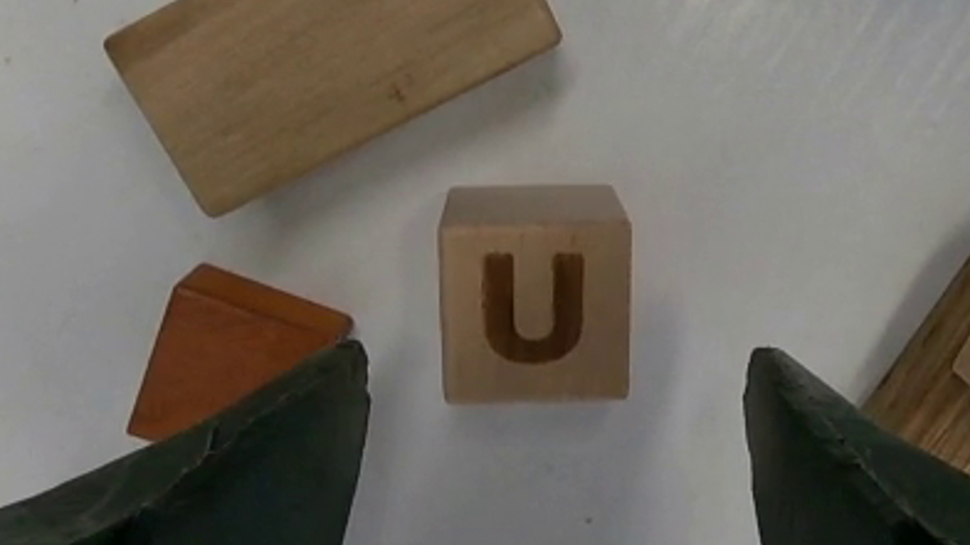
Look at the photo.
Tell me the sideways offset of the browner block at column 951, row 383 relative to the end effector. (Unit: millimetres) Digits only. Use signs: + is right.
Answer: 71
What's the approach distance from the fingertips to the long tan block at column 334, row 30? (Unit: millimetres) Digits only.
Answer: 30
Test item: indicate whether the long tan block at column 334, row 30 is located left or right of the gripper.
Answer: left
